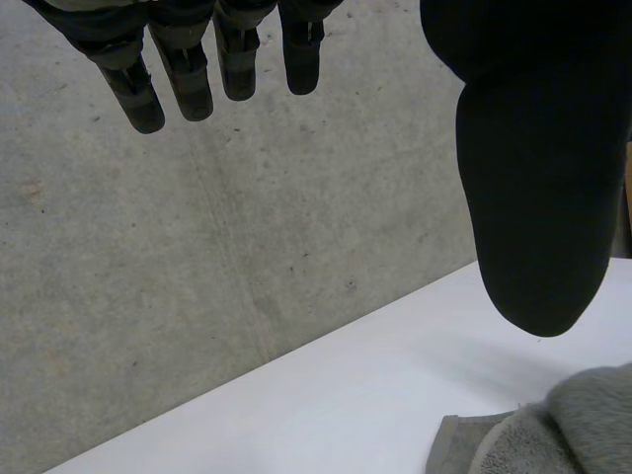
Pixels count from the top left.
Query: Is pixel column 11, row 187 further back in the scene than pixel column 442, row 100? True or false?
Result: false
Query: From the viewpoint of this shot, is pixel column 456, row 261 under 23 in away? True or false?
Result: false
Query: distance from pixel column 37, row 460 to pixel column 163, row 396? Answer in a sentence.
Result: The segment joining pixel column 37, row 460 and pixel column 163, row 396 has a length of 7.5 in.
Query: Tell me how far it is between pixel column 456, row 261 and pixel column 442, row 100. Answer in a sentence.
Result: A string stretched from pixel column 456, row 261 to pixel column 442, row 100 would measure 14.8 in.
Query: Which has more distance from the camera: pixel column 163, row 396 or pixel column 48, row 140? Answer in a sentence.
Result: Of pixel column 48, row 140 and pixel column 163, row 396, the one farther from the camera is pixel column 163, row 396.
